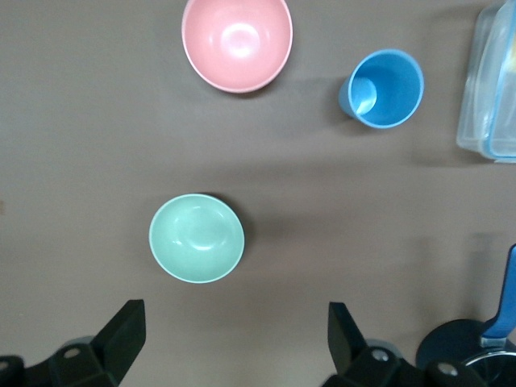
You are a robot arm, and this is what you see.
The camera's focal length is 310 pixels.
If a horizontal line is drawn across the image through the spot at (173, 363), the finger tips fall above it.
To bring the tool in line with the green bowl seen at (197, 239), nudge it left.
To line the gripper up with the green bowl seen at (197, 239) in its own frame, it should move 8.5 cm left and 4.8 cm down.
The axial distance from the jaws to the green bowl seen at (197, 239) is 32.7 cm.
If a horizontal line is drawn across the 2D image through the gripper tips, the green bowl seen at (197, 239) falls above it.
